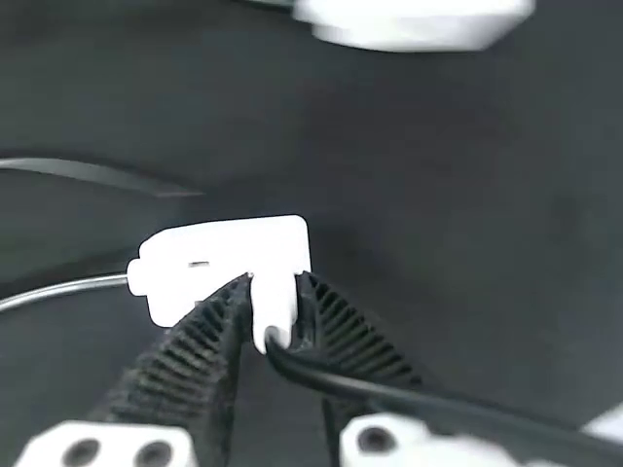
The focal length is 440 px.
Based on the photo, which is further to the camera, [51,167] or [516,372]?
[516,372]

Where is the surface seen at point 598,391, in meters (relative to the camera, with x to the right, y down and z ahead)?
(0.144, 0.081, 0.217)

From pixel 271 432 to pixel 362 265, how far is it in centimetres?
7.7

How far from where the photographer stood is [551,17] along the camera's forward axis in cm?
17.6

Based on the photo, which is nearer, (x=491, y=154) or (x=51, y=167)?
(x=51, y=167)

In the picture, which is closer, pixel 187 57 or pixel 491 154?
pixel 187 57

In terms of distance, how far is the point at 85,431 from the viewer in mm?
74

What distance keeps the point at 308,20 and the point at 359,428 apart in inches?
5.24

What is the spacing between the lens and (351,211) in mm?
171

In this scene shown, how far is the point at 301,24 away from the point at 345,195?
0.204 feet

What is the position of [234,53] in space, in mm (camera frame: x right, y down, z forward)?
(-24, -59, 151)

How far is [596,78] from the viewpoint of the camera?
0.607 feet

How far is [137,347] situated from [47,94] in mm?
91

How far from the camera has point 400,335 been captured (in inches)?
7.32

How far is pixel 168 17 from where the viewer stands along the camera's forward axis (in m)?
0.144

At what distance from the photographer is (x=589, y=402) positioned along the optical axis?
217 millimetres

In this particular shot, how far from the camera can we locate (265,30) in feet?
0.498
